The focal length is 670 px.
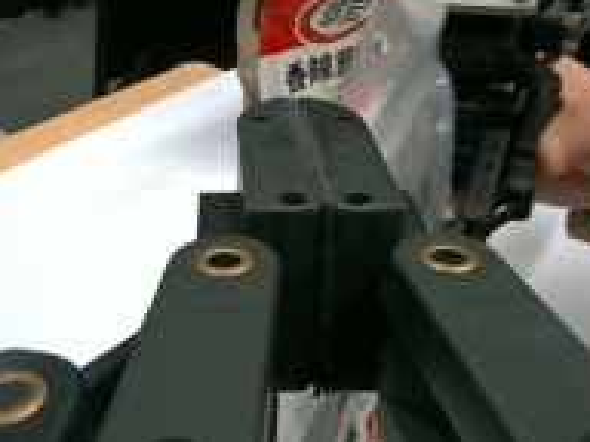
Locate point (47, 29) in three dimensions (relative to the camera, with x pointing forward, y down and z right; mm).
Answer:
(2663, -794, -1024)

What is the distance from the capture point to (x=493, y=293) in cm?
7.4

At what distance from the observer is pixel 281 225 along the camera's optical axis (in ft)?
0.288

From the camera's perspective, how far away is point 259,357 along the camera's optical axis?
64mm

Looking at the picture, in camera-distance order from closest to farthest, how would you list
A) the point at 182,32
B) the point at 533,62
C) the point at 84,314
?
the point at 533,62, the point at 84,314, the point at 182,32

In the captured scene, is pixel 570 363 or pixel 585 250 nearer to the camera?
pixel 570 363

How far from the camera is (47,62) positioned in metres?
2.378

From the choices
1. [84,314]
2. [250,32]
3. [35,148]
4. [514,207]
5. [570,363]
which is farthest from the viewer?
[35,148]

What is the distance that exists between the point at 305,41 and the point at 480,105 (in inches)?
11.37

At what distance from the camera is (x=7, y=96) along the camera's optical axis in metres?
2.122

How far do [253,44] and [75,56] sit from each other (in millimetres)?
2115

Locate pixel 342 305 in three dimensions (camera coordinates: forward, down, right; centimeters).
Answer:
(9.2, 1.1, 0.6)

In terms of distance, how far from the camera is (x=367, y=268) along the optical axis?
0.090m

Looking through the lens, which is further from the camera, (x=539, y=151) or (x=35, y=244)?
(x=35, y=244)

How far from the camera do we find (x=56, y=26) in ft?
8.852

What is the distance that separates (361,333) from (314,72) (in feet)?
1.653

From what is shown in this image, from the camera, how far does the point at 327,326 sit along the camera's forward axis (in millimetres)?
93

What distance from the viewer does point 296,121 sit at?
0.393 feet

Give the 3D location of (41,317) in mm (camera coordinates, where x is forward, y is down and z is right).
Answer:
(430, 63, -166)

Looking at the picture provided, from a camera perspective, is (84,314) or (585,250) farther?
(585,250)

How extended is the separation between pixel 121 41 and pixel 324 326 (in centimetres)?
174.0

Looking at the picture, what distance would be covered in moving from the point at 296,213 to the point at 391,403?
28 mm
